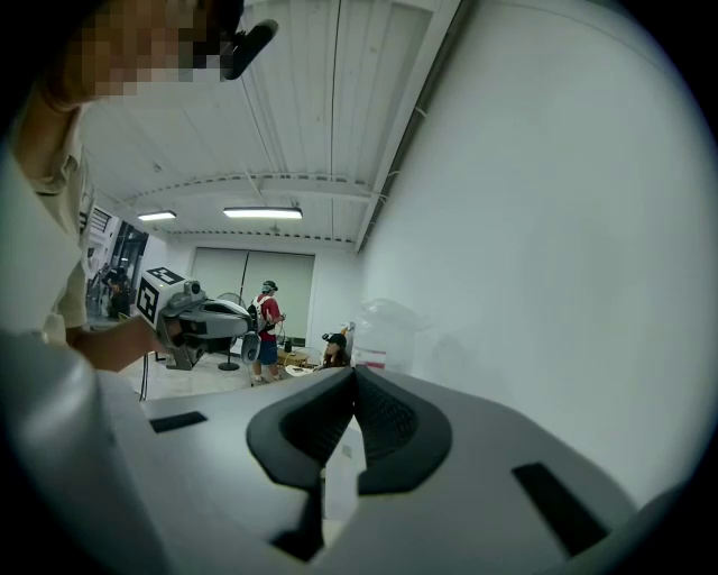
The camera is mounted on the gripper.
Relative to the camera, the surface at x=488, y=273 sits at a depth of 0.47 m.
Measured from the camera, the surface at x=248, y=265 is 3.78 m away.
Seen from the camera, the surface at x=420, y=239 lies at a depth of 1.01 m.
The range from the camera to the surface at x=484, y=266 is 0.49 m.
The depth of the surface at x=227, y=244 exceeds that of the surface at x=238, y=218 by 0.70 m.
Relative to the camera, the surface at x=368, y=175 sits at a depth of 1.85 m.
